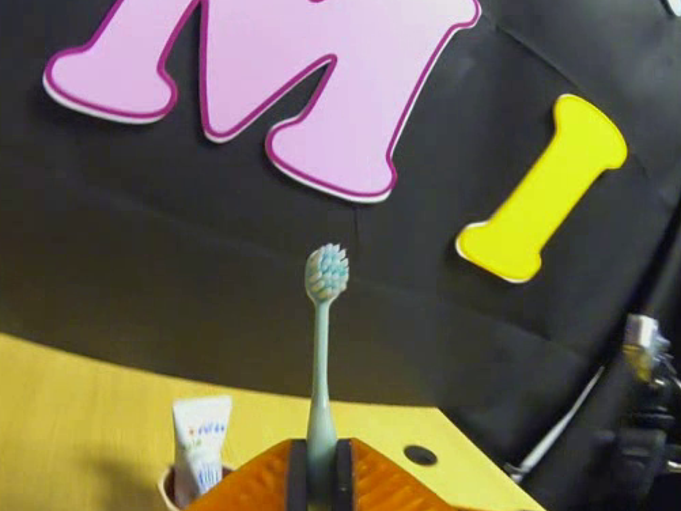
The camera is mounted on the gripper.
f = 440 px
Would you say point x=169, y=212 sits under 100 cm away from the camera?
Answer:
yes
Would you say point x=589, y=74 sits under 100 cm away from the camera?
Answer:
yes
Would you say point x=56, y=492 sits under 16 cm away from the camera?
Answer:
no
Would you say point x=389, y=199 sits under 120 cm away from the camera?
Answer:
yes
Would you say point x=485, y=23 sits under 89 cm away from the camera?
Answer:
yes
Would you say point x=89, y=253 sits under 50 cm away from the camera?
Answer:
yes
